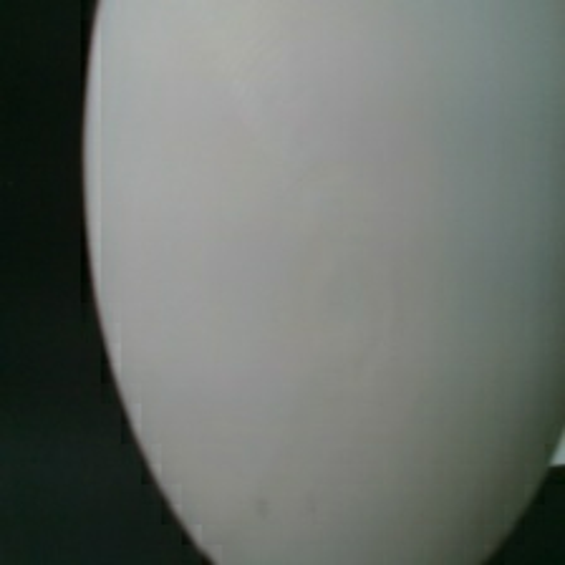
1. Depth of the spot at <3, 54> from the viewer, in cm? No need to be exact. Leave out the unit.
19
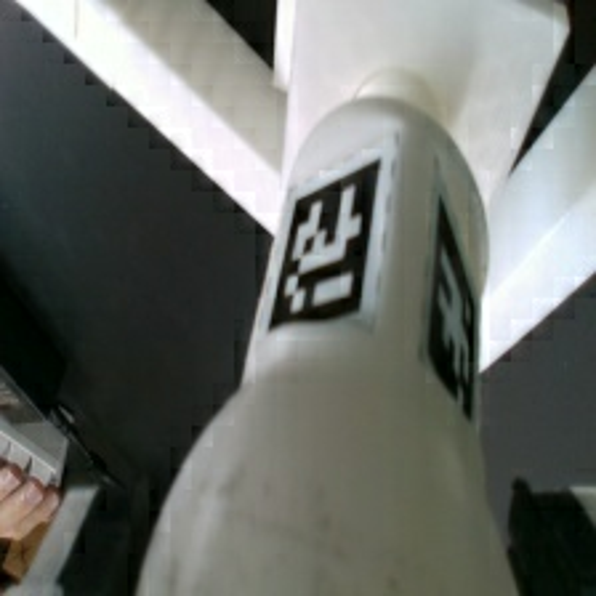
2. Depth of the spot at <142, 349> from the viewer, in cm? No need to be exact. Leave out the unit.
32
